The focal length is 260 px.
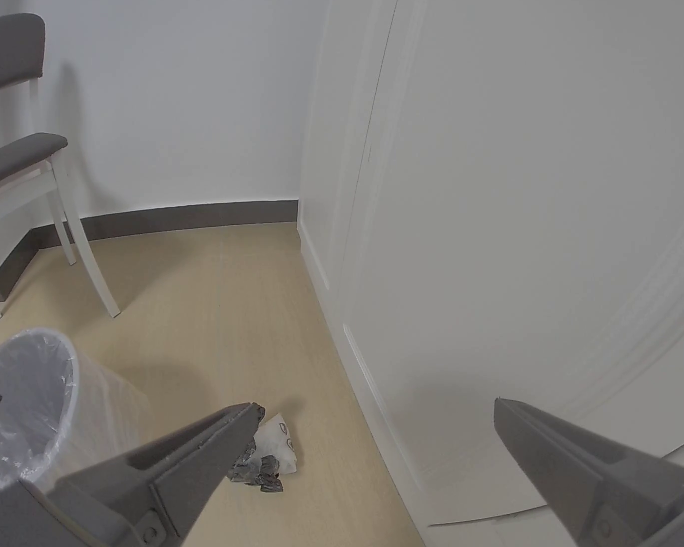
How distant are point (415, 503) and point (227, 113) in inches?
40.07

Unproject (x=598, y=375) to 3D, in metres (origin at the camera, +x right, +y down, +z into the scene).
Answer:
(0.132, 0.053, 0.089)

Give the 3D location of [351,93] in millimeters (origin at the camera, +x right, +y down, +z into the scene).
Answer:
(9, -274, 347)

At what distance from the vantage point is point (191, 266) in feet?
2.46

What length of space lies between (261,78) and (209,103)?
0.17 m

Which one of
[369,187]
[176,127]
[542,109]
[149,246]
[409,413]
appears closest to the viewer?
[542,109]

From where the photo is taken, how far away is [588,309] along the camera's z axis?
9.7cm

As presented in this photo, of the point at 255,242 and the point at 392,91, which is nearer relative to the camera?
the point at 392,91

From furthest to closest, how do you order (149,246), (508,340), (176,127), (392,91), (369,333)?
(149,246)
(176,127)
(369,333)
(392,91)
(508,340)

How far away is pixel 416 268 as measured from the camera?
0.24 meters

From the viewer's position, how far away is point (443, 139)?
188mm

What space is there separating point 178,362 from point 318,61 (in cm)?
74.8

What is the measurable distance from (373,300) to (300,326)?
34.9 cm

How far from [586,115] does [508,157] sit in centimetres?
5.6

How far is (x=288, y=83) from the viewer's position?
2.269 feet

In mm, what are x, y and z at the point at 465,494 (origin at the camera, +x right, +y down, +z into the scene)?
(114, 215, 184)

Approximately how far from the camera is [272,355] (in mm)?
565

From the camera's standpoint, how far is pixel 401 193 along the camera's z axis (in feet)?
0.84

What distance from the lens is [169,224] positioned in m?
0.85

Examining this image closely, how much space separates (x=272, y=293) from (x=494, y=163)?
2.137ft

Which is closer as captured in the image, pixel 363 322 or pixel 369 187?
pixel 369 187

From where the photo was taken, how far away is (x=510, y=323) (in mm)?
147
